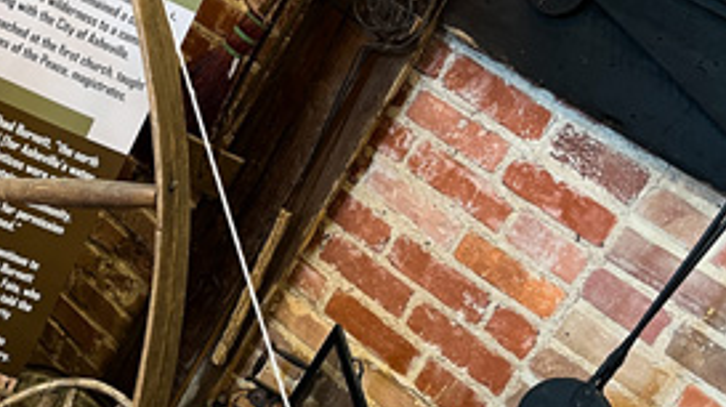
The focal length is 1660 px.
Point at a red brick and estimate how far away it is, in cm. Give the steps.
Location: (559, 200)
Edges: (509, 168), (610, 230)
Span in pixels = sqrt((610 - 509)^2 + (230 - 168)^2) = 119 px
Physical span ≈ 17.2 cm
Depth = focal length * physical span / span in pixels = 1660 * 17.2 / 119 = 239.9 cm
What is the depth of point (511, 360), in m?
2.456
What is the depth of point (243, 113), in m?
2.618
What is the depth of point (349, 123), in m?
2.544
